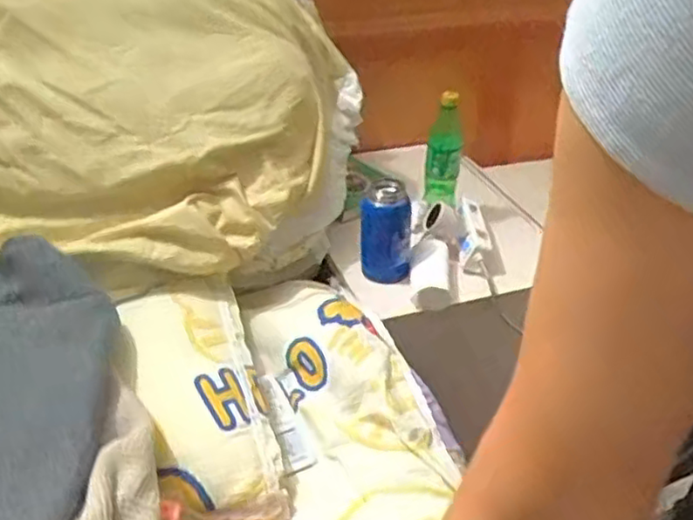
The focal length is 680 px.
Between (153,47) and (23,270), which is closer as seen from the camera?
(23,270)

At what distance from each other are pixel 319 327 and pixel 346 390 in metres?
0.098

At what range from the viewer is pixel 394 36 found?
1227 mm

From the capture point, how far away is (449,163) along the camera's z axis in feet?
3.801

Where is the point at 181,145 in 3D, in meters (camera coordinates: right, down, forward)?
(-0.220, -0.153, 0.904)

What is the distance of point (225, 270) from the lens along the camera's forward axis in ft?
3.179

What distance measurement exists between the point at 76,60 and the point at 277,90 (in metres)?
0.265

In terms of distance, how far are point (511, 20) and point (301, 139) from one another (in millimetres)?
689

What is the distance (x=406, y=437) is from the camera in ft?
2.914

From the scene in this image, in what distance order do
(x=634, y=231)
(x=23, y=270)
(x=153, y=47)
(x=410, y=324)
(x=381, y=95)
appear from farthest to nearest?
(x=381, y=95) > (x=410, y=324) > (x=153, y=47) > (x=23, y=270) > (x=634, y=231)

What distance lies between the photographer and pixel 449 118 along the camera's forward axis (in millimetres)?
1098

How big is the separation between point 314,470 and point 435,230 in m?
0.440

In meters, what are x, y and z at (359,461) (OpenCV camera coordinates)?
(0.016, 0.259, 0.870)

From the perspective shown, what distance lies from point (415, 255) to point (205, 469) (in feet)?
1.562

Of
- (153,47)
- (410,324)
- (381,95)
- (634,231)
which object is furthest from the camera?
(381,95)

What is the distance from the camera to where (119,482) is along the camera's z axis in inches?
26.27

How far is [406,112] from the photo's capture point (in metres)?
1.295

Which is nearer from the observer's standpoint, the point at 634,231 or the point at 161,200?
the point at 634,231

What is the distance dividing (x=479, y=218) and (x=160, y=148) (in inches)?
21.47

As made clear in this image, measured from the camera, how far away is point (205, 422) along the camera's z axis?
80.9cm

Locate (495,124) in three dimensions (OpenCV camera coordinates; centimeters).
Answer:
(35.1, -32.0, 159.5)

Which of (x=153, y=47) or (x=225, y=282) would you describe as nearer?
(x=153, y=47)

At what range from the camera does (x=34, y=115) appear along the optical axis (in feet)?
2.827
